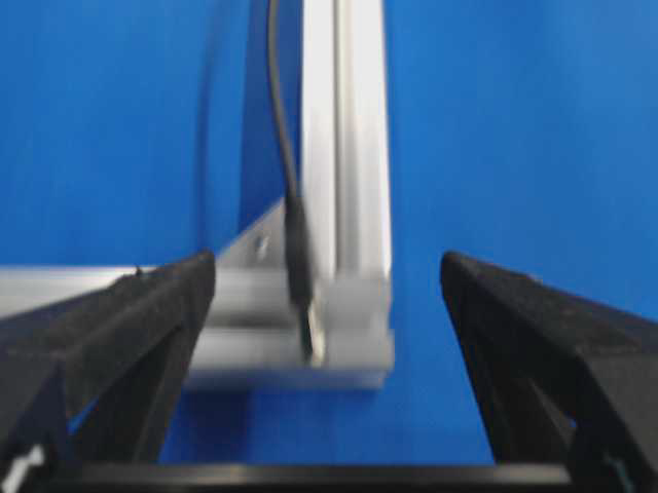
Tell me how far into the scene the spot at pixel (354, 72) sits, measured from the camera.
Approx. 25.0 cm
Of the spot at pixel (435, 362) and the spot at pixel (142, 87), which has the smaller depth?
The spot at pixel (435, 362)
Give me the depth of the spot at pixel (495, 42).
Approx. 28.8 cm
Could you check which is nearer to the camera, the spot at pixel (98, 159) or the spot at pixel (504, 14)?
The spot at pixel (98, 159)
